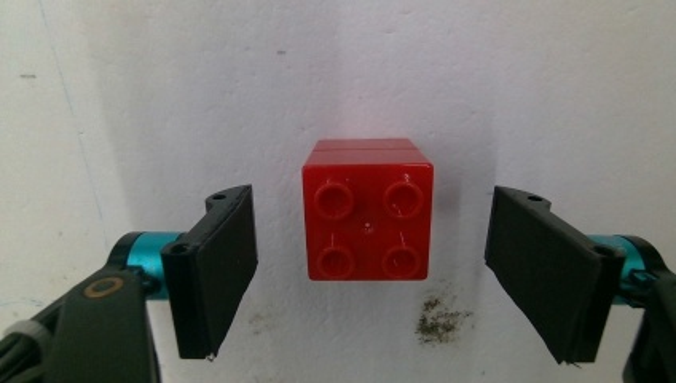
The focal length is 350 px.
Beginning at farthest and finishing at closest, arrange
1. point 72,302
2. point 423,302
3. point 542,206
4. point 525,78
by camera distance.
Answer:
point 423,302 > point 525,78 > point 542,206 > point 72,302

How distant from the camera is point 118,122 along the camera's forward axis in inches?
4.65

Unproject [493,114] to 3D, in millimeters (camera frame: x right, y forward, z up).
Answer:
(51, 113, 26)

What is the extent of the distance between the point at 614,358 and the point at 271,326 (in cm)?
14.1

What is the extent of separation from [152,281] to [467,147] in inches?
3.95

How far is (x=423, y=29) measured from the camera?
0.350ft

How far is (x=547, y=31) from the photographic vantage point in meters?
0.106

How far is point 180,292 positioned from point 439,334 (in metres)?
0.108

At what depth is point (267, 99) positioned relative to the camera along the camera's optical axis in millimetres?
114

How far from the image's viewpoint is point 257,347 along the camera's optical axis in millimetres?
143

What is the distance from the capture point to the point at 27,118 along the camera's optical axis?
0.389 ft

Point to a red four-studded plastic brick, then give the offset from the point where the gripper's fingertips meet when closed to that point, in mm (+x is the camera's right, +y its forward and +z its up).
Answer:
(367, 221), offset (-3, -33, 1)

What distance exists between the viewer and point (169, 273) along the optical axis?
0.066 meters

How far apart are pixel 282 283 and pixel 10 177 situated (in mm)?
106

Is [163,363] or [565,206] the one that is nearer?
[565,206]

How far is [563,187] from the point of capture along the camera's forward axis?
0.393 feet

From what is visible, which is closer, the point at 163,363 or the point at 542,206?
the point at 542,206

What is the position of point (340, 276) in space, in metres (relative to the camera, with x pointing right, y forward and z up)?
(0.001, 0.084, -0.021)
